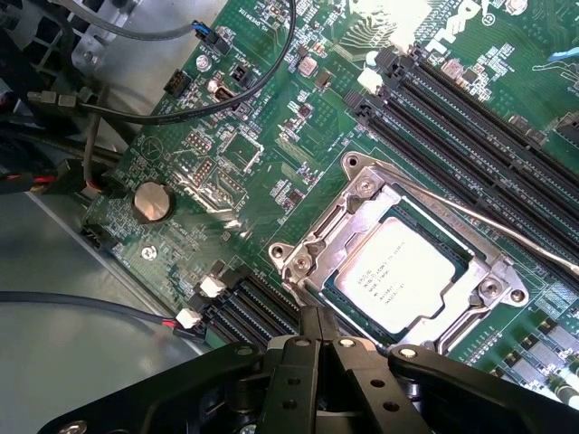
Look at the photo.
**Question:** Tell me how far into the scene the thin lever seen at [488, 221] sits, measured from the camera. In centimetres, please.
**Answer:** 15.2 cm.

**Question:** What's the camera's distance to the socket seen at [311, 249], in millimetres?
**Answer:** 168 mm.

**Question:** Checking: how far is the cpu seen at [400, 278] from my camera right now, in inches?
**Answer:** 6.2 in.

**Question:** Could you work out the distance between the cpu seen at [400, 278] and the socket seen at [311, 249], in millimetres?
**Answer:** 42 mm.

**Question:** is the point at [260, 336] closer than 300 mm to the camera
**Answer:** Yes.

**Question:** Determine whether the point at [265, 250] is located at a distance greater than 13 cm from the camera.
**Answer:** Yes.

